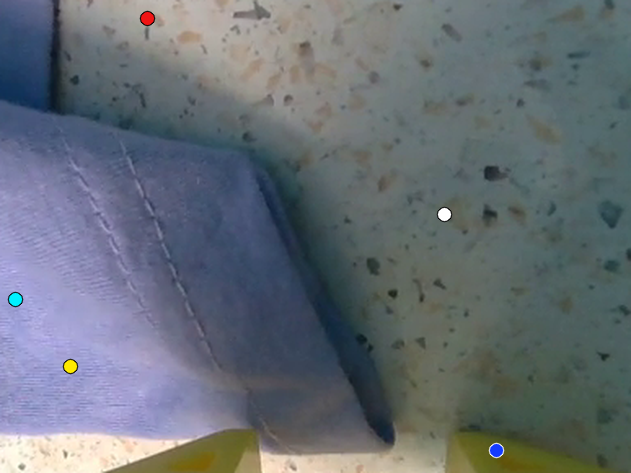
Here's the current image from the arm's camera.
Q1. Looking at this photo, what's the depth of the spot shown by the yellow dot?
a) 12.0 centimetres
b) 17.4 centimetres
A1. a

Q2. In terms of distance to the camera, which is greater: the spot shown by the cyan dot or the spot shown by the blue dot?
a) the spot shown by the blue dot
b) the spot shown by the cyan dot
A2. b

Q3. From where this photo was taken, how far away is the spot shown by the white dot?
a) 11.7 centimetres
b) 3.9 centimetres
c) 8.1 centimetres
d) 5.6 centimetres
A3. c

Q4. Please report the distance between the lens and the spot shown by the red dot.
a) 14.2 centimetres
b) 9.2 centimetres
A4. b

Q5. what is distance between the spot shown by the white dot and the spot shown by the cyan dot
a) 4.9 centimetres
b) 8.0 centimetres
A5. b

